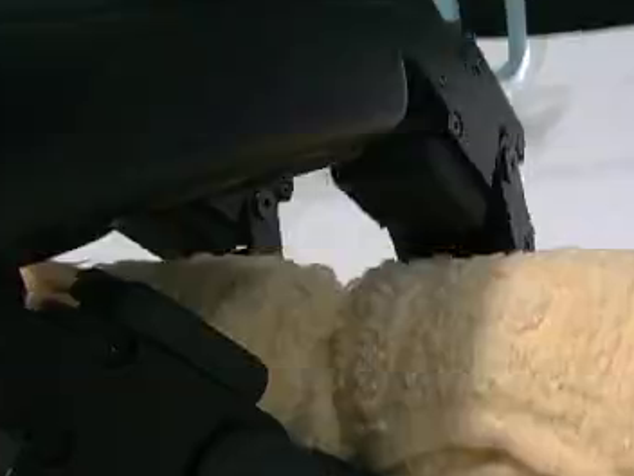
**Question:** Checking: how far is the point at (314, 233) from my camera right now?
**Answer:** Around 29.5 cm.

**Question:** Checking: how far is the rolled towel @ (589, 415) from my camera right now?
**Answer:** Around 9.9 cm.

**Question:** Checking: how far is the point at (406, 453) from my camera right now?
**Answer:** Around 10.8 cm.

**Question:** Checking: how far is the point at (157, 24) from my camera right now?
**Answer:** Around 6.9 cm.

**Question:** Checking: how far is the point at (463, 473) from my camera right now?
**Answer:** Around 10.4 cm.

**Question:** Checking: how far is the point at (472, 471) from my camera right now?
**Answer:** Around 10.3 cm.

